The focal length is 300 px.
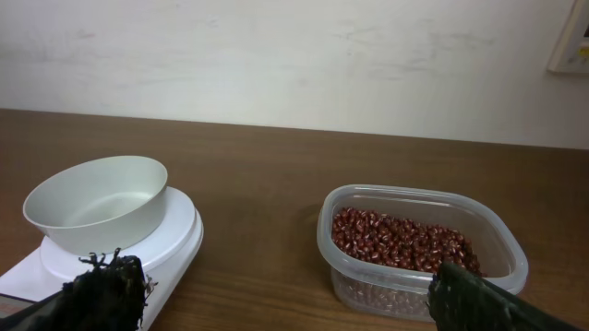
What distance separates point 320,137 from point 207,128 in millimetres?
238

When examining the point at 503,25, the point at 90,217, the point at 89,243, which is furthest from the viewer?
the point at 503,25

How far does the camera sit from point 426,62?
21.05 inches

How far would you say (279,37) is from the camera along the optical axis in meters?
0.551

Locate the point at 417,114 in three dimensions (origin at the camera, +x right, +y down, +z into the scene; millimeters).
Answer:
(239, -99, 582)

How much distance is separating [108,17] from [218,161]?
0.376m

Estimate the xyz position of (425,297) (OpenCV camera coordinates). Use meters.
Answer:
(0.099, 0.100, 0.226)

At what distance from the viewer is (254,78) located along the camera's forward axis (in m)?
0.594

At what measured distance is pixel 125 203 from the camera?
333mm

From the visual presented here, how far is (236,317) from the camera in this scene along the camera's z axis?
26.2 centimetres

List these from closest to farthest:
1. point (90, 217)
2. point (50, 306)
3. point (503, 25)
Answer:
point (50, 306) < point (90, 217) < point (503, 25)

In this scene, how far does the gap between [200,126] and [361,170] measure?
1.158ft

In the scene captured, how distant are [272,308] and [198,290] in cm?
7.5

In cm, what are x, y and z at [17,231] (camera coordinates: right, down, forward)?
(-32.9, 7.9, 35.0)

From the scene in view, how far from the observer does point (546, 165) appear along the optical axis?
0.512 m

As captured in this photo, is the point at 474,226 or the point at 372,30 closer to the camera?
the point at 474,226

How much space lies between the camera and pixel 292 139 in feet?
1.923

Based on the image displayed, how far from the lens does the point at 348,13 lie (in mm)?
516

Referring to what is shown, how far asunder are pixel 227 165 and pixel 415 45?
38.8cm

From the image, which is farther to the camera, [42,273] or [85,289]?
[42,273]

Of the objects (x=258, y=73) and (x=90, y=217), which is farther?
(x=258, y=73)

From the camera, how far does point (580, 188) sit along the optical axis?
451mm

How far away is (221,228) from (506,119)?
551 mm
